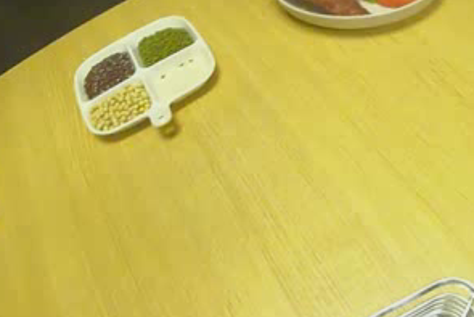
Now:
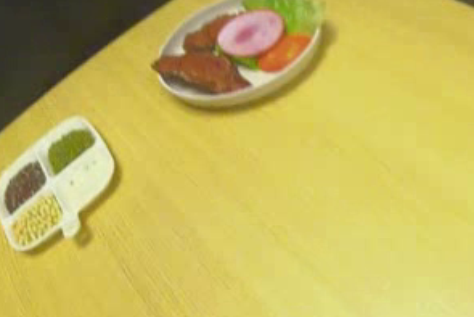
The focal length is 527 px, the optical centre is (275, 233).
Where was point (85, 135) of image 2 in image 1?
[184, 34]
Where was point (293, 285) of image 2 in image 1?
[396, 210]
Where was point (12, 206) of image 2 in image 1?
[93, 91]
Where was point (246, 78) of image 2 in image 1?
[363, 6]
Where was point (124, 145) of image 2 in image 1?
[225, 49]
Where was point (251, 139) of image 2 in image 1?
[363, 63]
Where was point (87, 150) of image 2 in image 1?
[185, 48]
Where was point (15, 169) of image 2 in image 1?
[101, 56]
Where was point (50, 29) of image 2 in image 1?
out of view
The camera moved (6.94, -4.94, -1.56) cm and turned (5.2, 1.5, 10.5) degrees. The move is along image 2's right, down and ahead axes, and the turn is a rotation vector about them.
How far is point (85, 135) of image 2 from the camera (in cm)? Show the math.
Same point in image 1: (184, 34)
Lens distortion: too large to triangulate
Depth ~ 63.3 cm
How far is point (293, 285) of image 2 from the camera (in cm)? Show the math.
Same point in image 1: (396, 210)
Lens distortion: too large to triangulate
Depth ~ 43.5 cm
